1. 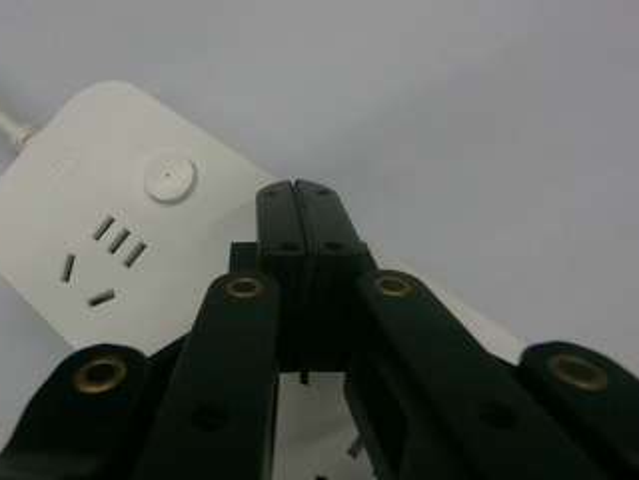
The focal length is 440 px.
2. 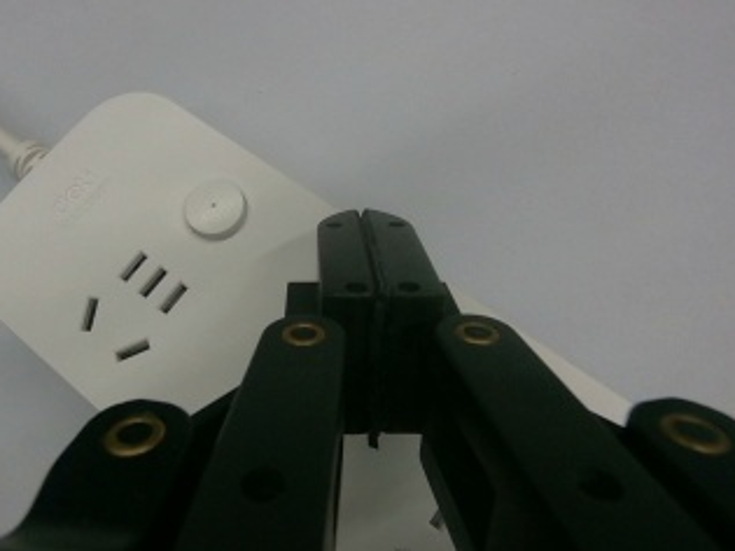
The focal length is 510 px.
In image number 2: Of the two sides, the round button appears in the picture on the left.
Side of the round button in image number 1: left.
